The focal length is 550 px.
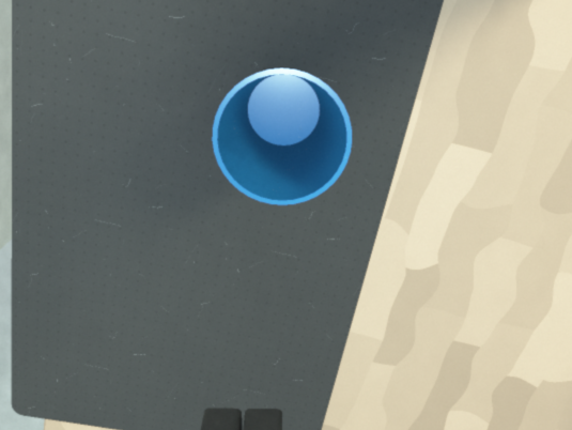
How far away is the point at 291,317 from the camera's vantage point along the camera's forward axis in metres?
0.50

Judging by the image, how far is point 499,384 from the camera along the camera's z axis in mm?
524

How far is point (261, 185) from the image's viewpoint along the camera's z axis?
0.37 m

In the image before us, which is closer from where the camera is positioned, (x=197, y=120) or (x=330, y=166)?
(x=330, y=166)

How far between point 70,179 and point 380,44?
26.5 centimetres

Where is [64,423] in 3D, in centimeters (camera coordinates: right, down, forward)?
(-21.9, 20.6, 54.6)

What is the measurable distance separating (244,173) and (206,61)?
0.332 feet

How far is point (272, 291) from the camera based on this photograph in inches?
19.11

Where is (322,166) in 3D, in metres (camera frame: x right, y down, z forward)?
(0.025, -0.033, 0.372)

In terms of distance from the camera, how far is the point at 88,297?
1.605 feet

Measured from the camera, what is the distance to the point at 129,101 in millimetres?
421

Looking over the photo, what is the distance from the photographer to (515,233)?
463 millimetres

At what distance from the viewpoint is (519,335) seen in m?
0.50

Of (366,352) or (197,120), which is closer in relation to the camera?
(197,120)

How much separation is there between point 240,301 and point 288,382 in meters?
0.10

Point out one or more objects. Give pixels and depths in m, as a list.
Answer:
- cup [281,136]: 0.427 m

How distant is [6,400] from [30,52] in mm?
1496
